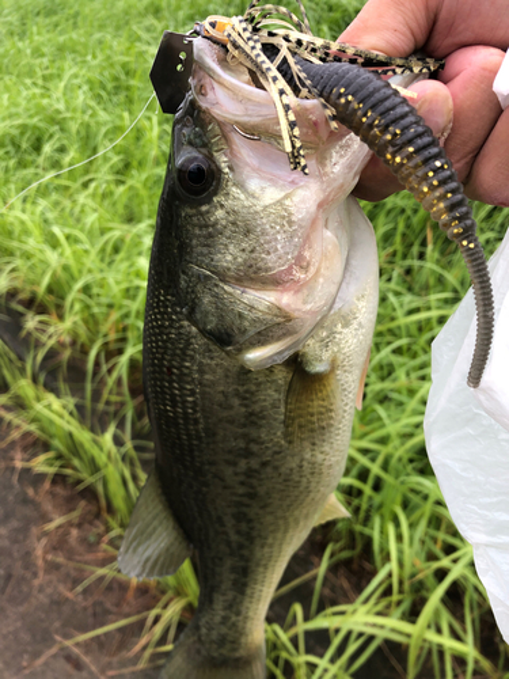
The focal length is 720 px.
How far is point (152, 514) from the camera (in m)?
0.341
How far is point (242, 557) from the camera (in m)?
0.342
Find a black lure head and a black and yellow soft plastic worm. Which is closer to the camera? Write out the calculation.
Black lure head: at (173, 69), depth ≈ 23.1 cm
Black and yellow soft plastic worm: at (409, 167), depth ≈ 19.4 cm
Depths: 19.4 < 23.1
Closer: black and yellow soft plastic worm
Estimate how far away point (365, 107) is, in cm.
19.5
